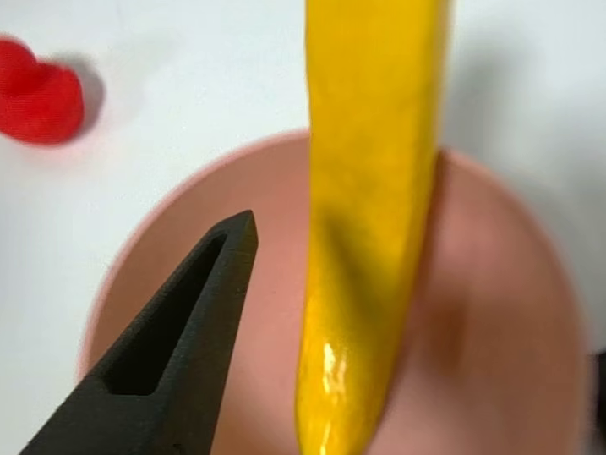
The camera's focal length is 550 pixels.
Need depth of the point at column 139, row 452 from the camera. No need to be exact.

Roughly 67 mm.

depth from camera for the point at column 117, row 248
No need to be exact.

Roughly 280 mm.

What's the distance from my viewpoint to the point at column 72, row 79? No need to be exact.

Roughly 296 mm.

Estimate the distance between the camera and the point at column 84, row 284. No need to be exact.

Roughly 274 mm.

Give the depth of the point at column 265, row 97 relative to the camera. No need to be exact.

Roughly 306 mm.

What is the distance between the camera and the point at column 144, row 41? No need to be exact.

Roughly 336 mm.

